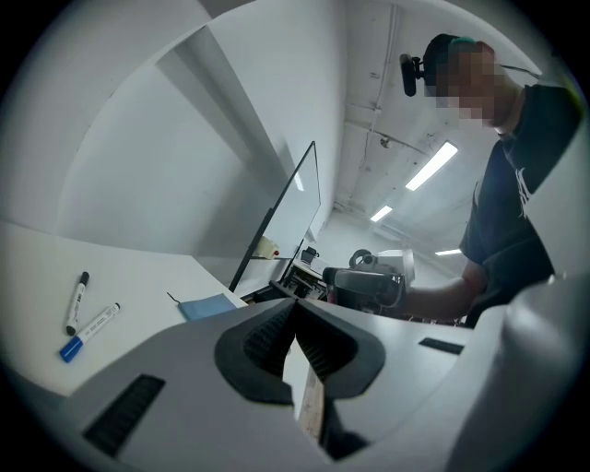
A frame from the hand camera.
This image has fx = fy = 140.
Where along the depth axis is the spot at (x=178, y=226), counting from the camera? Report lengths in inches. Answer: 23.5 inches.
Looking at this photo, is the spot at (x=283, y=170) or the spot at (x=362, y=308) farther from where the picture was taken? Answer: The spot at (x=283, y=170).
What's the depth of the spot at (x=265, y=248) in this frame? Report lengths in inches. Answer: 31.1 inches.
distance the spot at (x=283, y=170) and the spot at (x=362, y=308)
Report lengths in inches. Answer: 39.1 inches.
